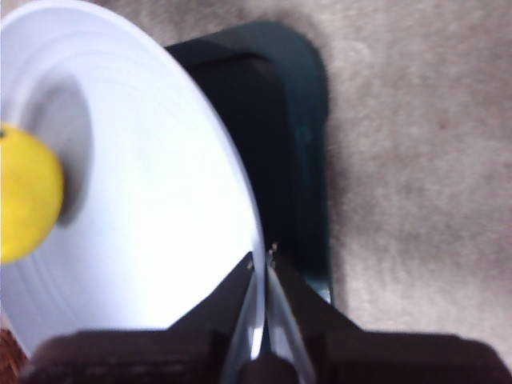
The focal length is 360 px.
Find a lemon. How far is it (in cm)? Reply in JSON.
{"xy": [27, 196], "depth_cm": 15.8}
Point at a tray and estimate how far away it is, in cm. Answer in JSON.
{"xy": [289, 161], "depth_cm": 13.5}
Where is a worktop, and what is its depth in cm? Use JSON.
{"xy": [417, 161], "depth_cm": 11.8}
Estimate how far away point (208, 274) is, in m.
0.16
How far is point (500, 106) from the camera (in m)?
0.10
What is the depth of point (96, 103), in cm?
16.6
